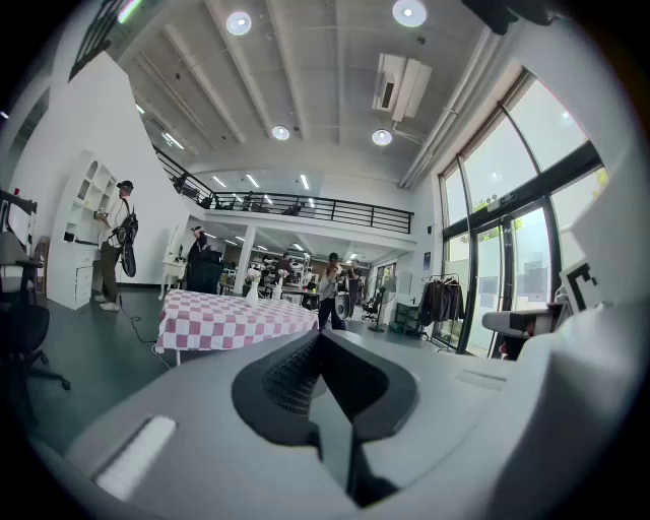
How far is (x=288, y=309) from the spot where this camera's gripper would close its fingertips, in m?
1.339

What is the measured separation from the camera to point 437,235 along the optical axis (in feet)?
10.733

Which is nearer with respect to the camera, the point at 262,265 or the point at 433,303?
the point at 433,303

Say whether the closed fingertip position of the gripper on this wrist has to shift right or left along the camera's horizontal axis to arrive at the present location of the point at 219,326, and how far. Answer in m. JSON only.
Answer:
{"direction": "left", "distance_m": 0.585}

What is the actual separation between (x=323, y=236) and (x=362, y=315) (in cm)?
335.0

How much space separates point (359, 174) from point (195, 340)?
5.734 metres

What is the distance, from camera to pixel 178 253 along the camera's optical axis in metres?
2.740

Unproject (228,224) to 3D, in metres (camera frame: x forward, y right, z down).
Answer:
(4.898, -3.256, -1.168)

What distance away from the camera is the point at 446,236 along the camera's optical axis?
313.0 cm

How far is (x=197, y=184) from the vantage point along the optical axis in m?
4.507

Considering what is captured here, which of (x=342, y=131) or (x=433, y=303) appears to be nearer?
(x=433, y=303)

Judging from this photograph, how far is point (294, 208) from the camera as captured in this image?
189.41 inches

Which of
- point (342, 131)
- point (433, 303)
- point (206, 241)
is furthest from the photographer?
point (342, 131)

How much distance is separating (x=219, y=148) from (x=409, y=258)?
8.255 m

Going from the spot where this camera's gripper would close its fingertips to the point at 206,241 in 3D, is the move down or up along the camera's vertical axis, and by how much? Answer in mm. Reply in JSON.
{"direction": "up", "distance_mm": 420}

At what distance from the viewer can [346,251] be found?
608.1cm

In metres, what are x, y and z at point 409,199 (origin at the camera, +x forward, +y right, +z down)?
(4.701, 3.148, -2.040)

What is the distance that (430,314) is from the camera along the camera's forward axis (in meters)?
2.626

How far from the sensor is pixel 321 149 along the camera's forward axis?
4.712m

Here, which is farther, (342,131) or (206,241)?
(342,131)

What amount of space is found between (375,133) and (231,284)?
6.281 m

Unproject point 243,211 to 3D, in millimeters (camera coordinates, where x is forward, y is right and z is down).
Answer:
(4692, -2558, -1544)

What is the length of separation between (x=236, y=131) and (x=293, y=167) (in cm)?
251.6

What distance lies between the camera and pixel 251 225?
4683 millimetres

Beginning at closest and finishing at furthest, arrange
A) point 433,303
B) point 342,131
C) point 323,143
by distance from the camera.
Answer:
point 433,303 → point 342,131 → point 323,143

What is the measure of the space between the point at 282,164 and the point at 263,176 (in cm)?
97.9

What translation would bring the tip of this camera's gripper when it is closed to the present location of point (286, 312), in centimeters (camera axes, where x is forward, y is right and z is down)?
(113.0, -28.7, 41.1)
